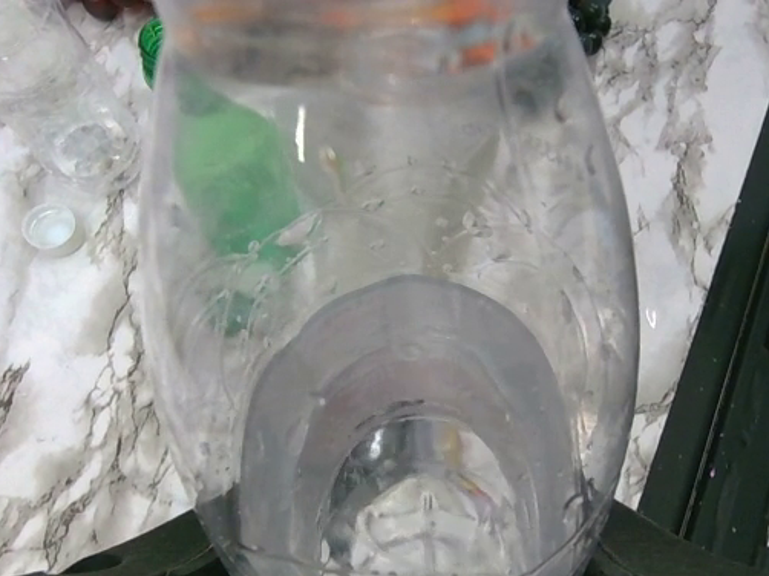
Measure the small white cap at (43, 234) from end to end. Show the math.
Actual size ≈ 3.2 cm
Edge pixels: (27, 243), (75, 219)
Size in pixels = √((75 − 27)² + (243 − 219)²) = 54 px
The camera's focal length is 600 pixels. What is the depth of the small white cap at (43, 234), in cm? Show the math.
Depth = focal length × actual size ÷ size in pixels = 600 × 3.2 ÷ 54 = 35.6 cm
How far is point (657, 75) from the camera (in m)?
0.461
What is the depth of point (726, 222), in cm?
43.2
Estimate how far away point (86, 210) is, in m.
0.387
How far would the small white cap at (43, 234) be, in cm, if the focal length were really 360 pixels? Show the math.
Depth = focal length × actual size ÷ size in pixels = 360 × 3.2 ÷ 54 = 21.3 cm
